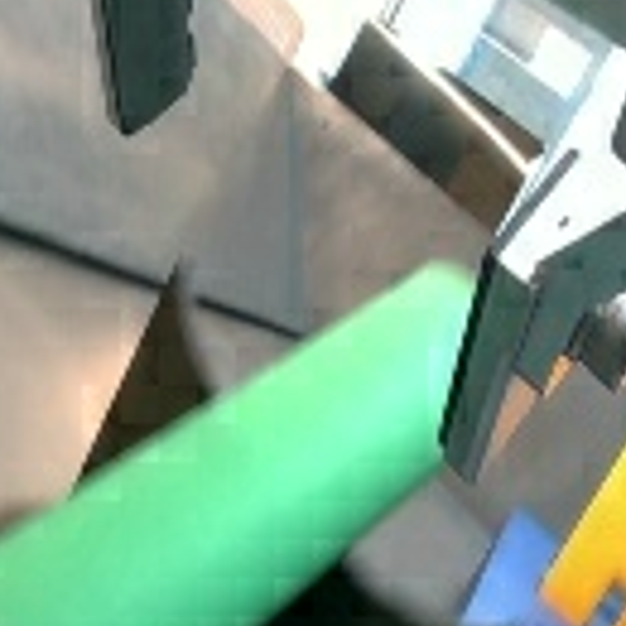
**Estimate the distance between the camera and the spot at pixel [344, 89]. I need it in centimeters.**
Measured from the camera, the spot at pixel [344, 89] is 256.0 cm away.

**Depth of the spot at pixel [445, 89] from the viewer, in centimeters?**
In camera coordinates, the spot at pixel [445, 89] has a depth of 244.2 cm.

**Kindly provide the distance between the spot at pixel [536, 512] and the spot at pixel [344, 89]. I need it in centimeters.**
The distance of the spot at pixel [536, 512] from the spot at pixel [344, 89] is about 209.4 cm.

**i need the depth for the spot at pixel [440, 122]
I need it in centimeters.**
Relative to the camera, the spot at pixel [440, 122] sits at a depth of 239.9 cm.

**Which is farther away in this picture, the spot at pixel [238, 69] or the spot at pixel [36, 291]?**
Ranking the spot at pixel [238, 69] and the spot at pixel [36, 291] by depth, the farther comes out as the spot at pixel [238, 69].

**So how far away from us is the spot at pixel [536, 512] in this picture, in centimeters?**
The camera sees the spot at pixel [536, 512] at a depth of 57.8 cm.

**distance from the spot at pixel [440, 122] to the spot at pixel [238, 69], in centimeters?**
The straight-line distance between the spot at pixel [440, 122] and the spot at pixel [238, 69] is 184.2 cm.

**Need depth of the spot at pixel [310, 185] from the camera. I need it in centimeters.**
From where the picture was taken, the spot at pixel [310, 185] is about 71.1 cm away.

